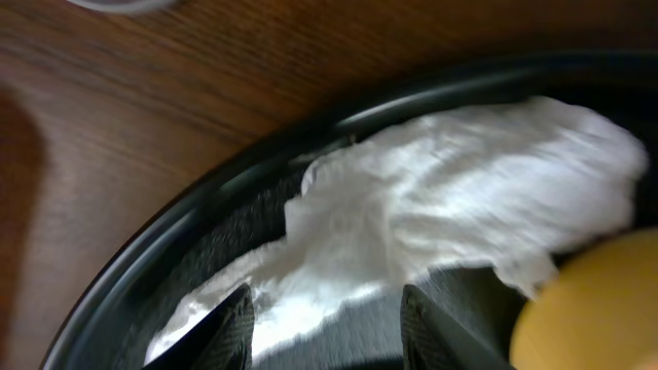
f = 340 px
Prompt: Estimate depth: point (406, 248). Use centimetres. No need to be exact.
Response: Approximately 10 cm.

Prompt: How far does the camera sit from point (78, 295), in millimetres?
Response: Somewhere near 121 mm.

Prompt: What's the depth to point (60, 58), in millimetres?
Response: Around 96 mm.

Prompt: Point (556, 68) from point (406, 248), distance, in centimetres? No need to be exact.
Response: Just about 6 cm.

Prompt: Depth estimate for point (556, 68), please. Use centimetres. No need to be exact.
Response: The camera is 9 cm from point (556, 68).

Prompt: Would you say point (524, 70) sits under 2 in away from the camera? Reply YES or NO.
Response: NO

